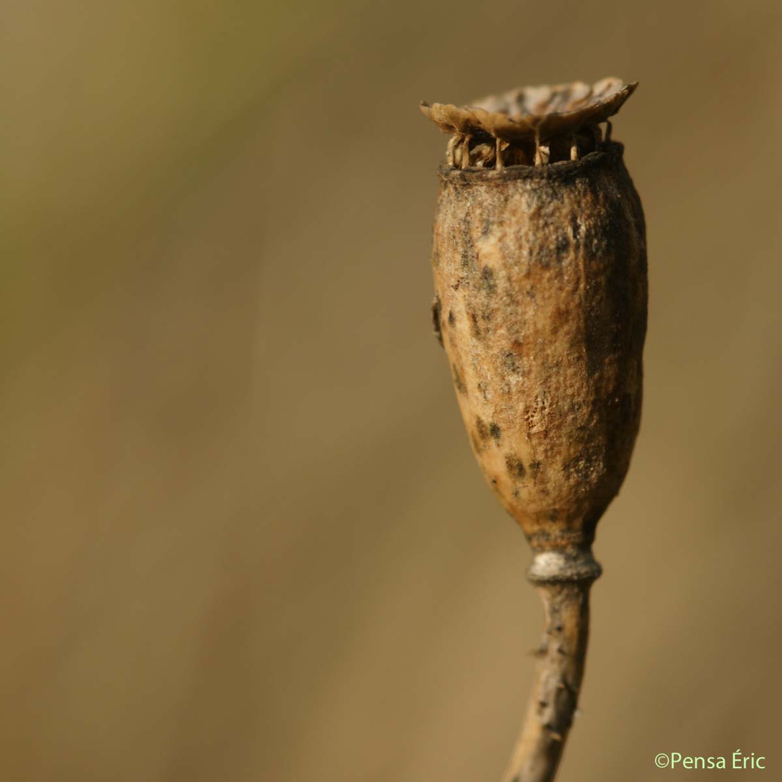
Question: Give me the depth of the dried poppy seed pod near <543, 314>.
Answer: 6.6 cm.

Question: Give me the depth of pixel <529, 308>.
Answer: 6.6 cm.

Question: Give me the depth of pixel <463, 363>.
Answer: 6.9 cm.

Question: Give me the depth of pixel <621, 274>.
Answer: 6.7 cm.

Question: Give me the depth of pixel <606, 339>.
Answer: 6.7 cm.

Question: Between the dried poppy seed pod near <543, 314> and pixel <621, 274>, how far is it?
Answer: 0.4 cm.

Question: Find the real distance, not the image one, between pixel <606, 339> and pixel <463, 363>.
Answer: 0.6 cm.

